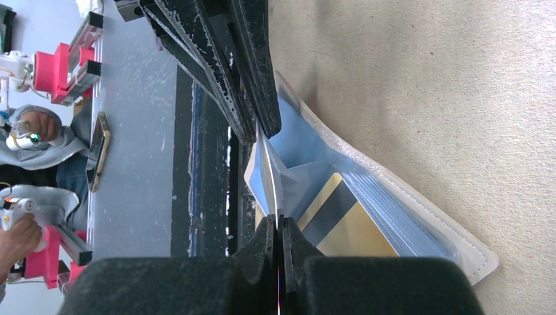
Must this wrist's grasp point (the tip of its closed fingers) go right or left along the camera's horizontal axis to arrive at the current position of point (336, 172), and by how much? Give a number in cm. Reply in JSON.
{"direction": "right", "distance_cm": 3.1}

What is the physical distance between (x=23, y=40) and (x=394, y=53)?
2699 mm

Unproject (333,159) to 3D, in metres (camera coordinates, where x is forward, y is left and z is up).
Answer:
(0.163, -0.029, 0.000)

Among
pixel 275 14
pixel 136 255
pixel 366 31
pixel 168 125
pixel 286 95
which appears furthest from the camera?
pixel 136 255

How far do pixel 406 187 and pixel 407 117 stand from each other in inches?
1.56

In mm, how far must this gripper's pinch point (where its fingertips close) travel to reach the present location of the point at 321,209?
29

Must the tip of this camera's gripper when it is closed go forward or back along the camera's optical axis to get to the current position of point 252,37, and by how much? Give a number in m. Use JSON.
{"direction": "back", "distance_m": 0.032}

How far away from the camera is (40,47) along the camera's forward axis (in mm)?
1881

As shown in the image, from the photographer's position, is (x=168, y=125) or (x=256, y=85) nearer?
(x=256, y=85)

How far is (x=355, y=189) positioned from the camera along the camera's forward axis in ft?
0.477

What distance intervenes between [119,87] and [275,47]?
0.426 meters

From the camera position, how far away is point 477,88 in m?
0.130

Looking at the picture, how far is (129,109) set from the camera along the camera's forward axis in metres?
0.474

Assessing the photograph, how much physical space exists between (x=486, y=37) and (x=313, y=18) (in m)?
0.113

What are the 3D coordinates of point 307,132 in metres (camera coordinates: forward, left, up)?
(0.180, -0.015, 0.018)

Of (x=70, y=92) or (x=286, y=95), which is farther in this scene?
(x=70, y=92)

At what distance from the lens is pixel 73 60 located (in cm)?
78.8

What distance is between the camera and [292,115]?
0.187 m

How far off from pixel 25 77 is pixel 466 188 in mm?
1079

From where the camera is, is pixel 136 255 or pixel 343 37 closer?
pixel 343 37

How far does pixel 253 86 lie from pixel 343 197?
72 mm

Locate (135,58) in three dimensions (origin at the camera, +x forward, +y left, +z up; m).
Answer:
(0.464, 0.243, 0.168)

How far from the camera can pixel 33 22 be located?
1.909 meters

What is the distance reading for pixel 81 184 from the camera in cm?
87.8

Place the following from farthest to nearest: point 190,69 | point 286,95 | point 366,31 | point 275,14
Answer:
point 275,14 > point 286,95 > point 366,31 > point 190,69

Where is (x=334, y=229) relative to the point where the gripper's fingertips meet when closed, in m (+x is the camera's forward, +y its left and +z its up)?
(0.008, -0.030, -0.001)

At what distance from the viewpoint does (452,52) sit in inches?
5.43
